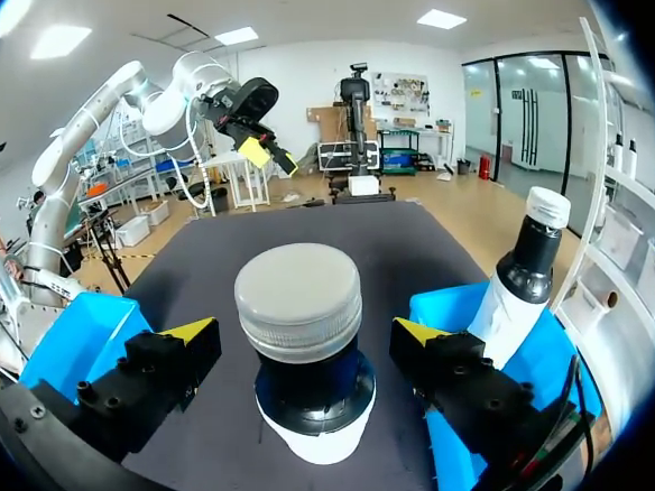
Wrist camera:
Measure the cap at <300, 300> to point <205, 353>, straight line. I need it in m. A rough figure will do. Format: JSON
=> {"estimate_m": 0.06}
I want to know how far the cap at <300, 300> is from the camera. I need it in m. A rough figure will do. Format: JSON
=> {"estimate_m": 0.06}
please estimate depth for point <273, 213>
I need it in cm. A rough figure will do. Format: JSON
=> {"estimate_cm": 62}
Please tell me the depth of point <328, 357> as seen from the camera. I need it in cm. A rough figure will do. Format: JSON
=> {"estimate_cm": 7}
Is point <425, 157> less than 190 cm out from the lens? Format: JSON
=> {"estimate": false}
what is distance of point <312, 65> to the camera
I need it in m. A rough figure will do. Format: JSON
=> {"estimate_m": 3.25}
